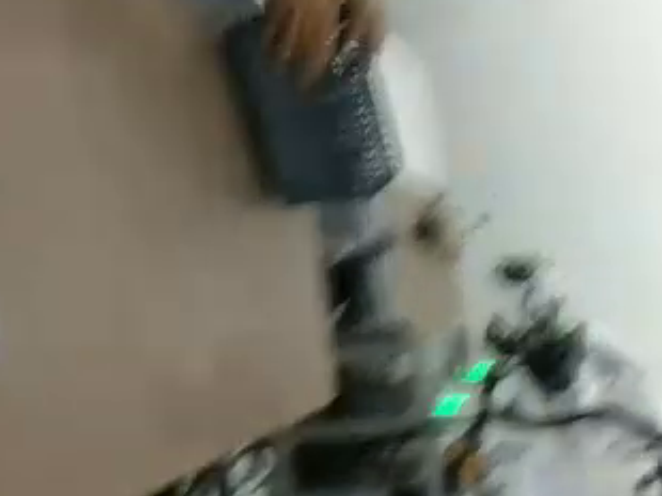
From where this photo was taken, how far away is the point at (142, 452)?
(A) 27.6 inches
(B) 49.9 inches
A
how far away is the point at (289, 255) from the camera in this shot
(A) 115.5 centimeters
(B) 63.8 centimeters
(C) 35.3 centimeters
A
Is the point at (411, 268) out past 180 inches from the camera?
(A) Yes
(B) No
B
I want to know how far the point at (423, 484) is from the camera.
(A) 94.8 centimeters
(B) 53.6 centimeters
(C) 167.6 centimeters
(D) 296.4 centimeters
D
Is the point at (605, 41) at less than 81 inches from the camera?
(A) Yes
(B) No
B
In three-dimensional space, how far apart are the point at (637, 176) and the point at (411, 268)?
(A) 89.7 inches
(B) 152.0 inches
A
